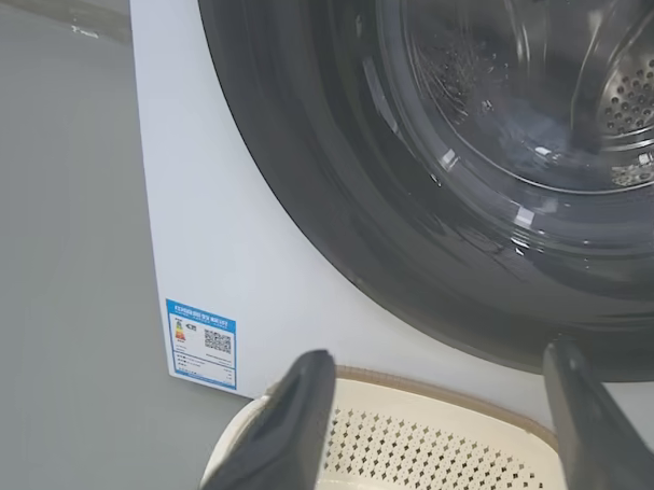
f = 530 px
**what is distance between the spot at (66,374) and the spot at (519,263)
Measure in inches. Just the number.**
18.9

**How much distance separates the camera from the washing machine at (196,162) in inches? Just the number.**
16.3

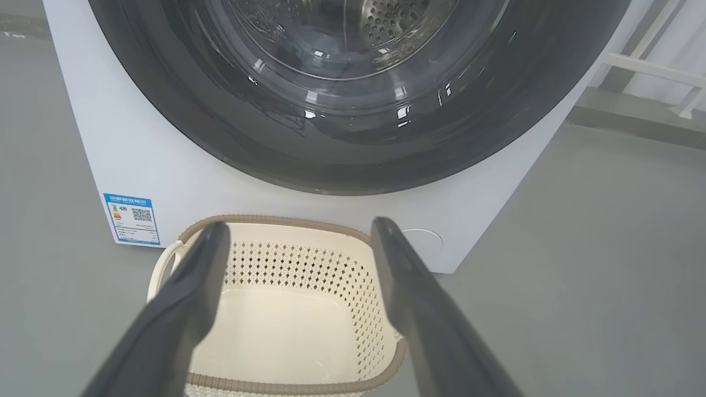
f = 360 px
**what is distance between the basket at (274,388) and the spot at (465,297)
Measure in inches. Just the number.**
15.1

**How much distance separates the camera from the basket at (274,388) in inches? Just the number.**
13.9

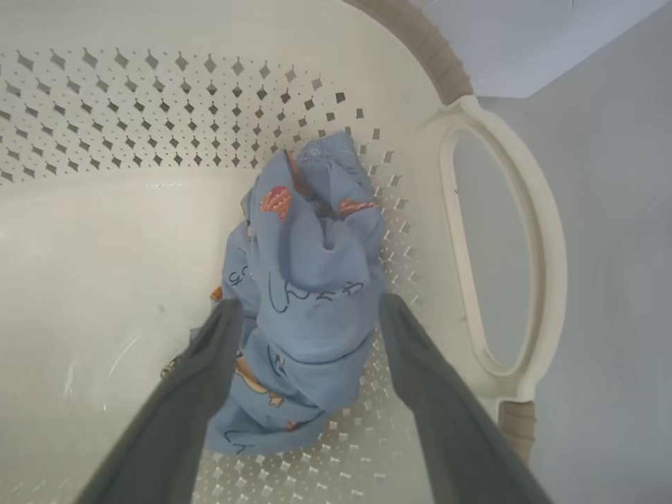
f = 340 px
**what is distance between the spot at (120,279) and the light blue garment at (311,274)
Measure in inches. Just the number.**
7.2

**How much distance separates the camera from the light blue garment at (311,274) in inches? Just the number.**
4.9

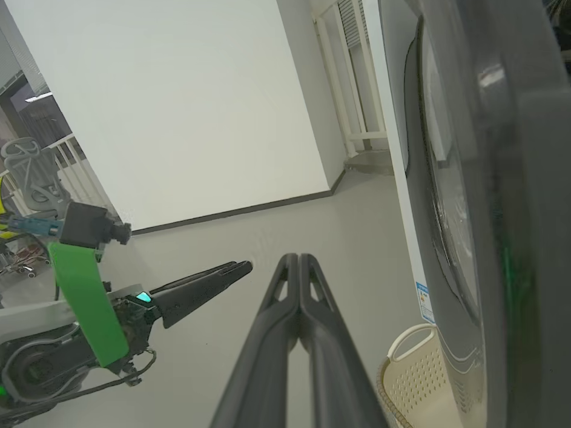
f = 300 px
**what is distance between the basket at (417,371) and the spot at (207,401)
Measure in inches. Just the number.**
18.6

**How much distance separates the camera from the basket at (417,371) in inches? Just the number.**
20.4

